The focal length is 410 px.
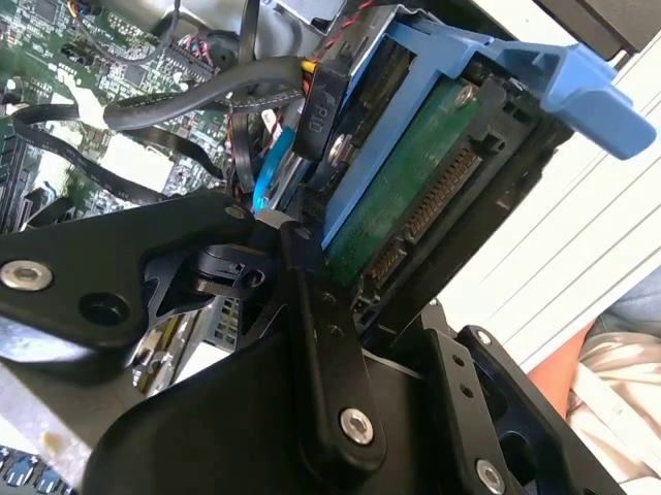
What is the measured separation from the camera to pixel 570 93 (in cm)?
6.9

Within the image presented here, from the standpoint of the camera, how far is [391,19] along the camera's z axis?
13.9cm

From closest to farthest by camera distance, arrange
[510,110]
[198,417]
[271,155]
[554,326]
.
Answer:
[198,417], [510,110], [271,155], [554,326]

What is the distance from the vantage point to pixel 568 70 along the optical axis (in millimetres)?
68

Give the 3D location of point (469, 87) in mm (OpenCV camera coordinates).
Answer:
(32, -37, 93)

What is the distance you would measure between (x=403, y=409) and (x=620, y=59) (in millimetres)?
137

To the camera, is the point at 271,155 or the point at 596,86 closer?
the point at 596,86

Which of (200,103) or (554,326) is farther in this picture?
(554,326)

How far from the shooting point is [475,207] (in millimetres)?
91

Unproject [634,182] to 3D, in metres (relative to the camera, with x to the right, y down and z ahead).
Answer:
(0.259, -0.055, 0.344)

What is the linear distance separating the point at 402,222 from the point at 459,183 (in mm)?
17

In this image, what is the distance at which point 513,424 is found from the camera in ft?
0.323

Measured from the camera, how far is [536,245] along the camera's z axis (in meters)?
0.374

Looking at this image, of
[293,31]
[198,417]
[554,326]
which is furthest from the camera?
[554,326]

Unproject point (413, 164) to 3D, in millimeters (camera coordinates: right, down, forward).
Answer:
(21, -21, 105)

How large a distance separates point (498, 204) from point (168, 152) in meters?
0.263

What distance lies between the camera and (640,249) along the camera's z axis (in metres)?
0.379

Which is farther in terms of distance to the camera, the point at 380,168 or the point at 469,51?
the point at 380,168

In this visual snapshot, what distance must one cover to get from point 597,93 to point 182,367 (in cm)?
21.3

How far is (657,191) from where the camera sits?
1.143ft

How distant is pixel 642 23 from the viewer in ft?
0.423

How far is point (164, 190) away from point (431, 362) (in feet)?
0.889

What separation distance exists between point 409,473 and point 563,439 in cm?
4.3
